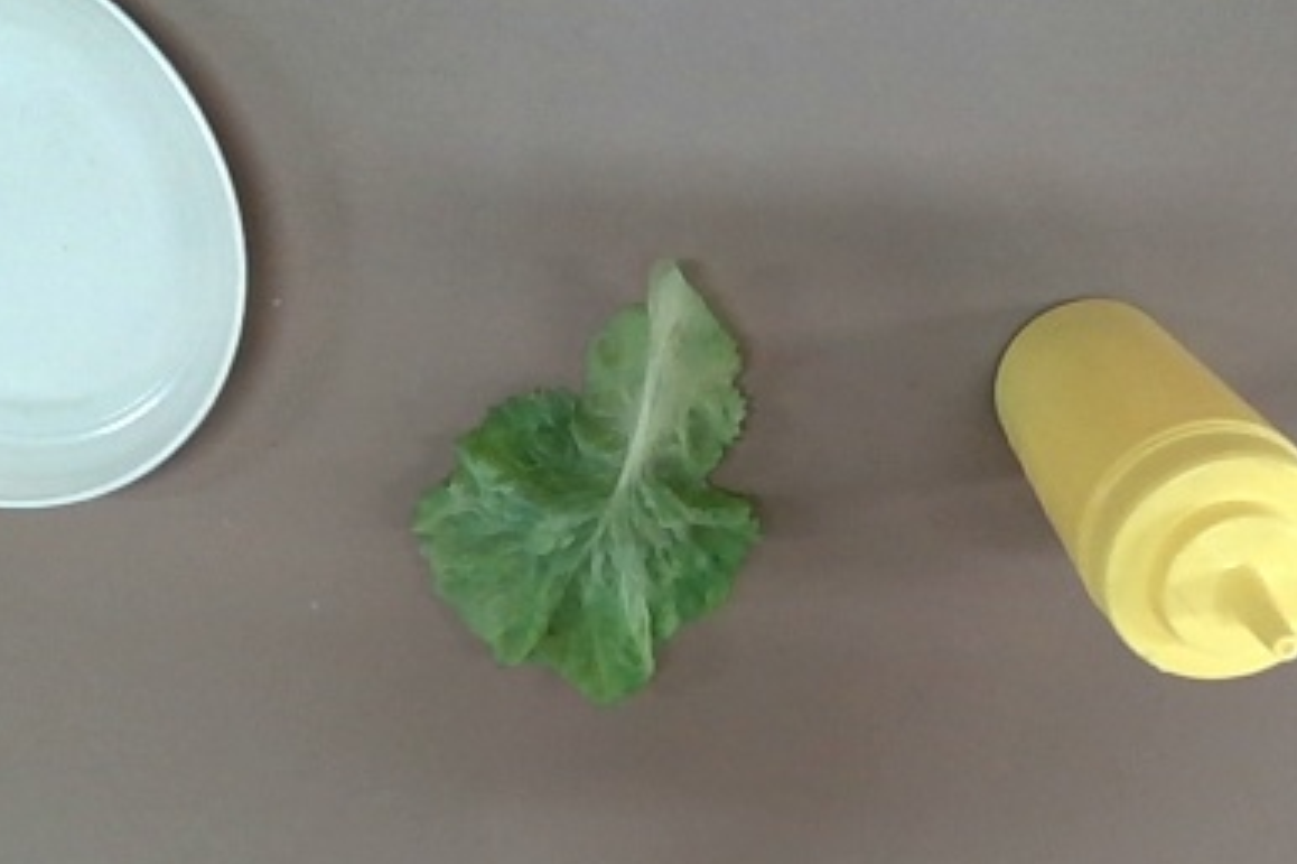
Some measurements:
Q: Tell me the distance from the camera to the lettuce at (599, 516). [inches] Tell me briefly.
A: Its depth is about 19 in.
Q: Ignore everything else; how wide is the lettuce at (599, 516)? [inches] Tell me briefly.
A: I'd estimate 6 in.
